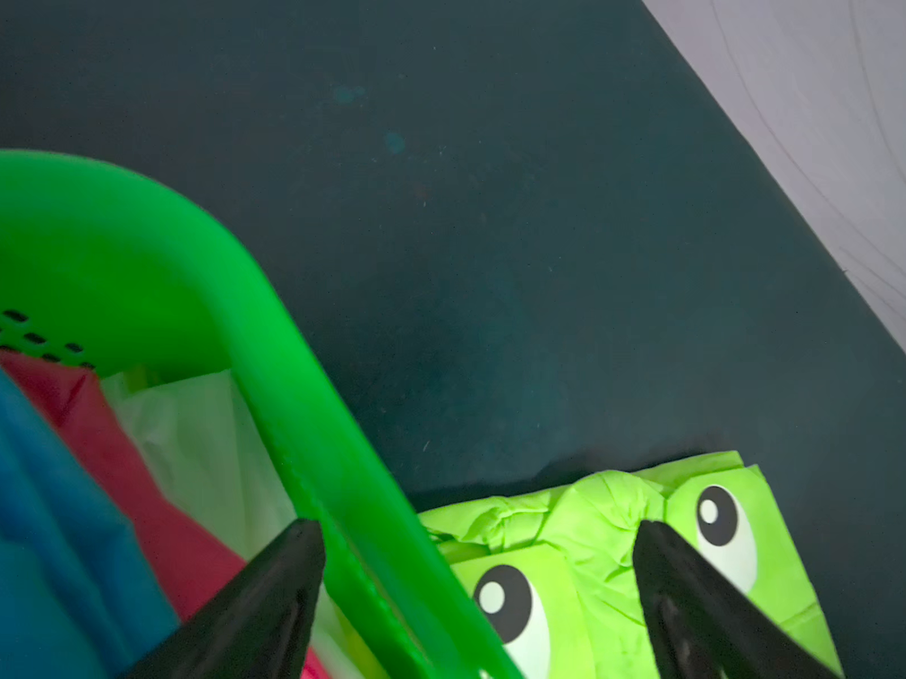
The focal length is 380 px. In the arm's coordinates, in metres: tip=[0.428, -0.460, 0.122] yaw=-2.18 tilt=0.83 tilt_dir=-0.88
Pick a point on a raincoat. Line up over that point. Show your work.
Raincoat: pixel (607, 528)
Going straight down, the gripper lands at: (427, 511)
Error right in the picture ≈ 0.090 m
Error up in the picture ≈ -0.009 m
Picture right, in the arm's axes = (cos(yaw), sin(yaw)) = (cos(-2.18), sin(-2.18)) = (-0.572, -0.820)
Picture up, in the arm's axes = (-sin(yaw), cos(yaw)) = (0.820, -0.572)
Move = error right · picture right + error up · picture up = 0.090 · (-0.572, -0.820) + (-0.009) · (0.820, -0.572) = (-0.059, -0.069) m
New position = tip + move = (0.428, -0.460) + (-0.059, -0.069) = (0.369, -0.529) m
Distance to move = √((-0.059)² + (-0.069)²) = 0.091 m
Lined up before the move (within 0.02 m)? 0.091 ≥ 0.02, so no
